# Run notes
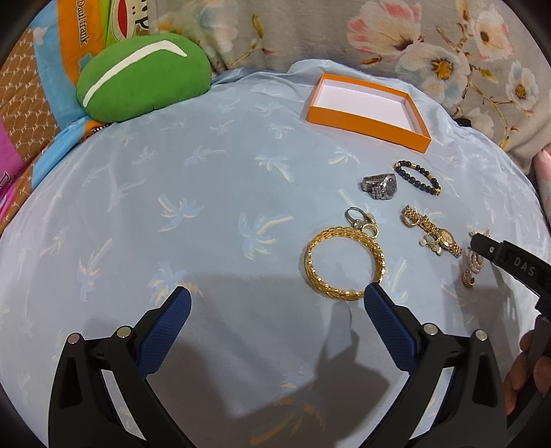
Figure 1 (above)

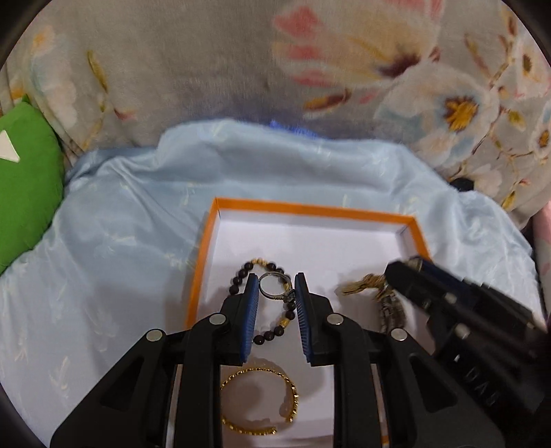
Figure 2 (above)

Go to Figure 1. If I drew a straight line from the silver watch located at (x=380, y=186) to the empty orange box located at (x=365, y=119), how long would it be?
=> 15.1 cm
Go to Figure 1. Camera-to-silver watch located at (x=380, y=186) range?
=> 18.6 cm
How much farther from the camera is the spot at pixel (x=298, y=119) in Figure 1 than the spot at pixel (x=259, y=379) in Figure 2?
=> 18.3 cm
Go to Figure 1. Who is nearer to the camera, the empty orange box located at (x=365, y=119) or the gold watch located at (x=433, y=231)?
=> the gold watch
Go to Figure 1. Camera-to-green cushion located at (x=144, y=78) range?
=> 31.1 cm
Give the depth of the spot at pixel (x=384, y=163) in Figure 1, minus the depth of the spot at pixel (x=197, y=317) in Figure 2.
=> 10.4 cm
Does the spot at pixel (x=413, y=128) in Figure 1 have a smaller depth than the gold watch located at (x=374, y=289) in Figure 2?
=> no
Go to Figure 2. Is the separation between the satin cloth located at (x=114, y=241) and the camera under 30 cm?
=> yes
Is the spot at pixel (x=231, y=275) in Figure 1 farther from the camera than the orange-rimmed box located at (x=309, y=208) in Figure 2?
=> no
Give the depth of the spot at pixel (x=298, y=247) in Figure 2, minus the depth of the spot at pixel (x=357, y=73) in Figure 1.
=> -17.7 cm
